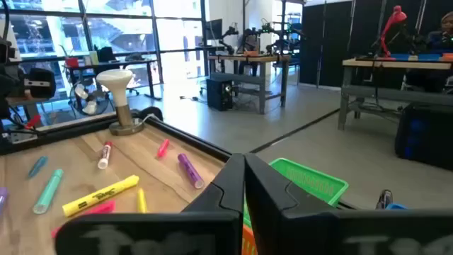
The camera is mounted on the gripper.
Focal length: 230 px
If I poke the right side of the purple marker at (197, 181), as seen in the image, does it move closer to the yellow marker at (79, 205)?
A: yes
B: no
A
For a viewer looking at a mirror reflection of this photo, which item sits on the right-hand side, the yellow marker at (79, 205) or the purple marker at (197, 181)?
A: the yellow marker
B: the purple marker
A
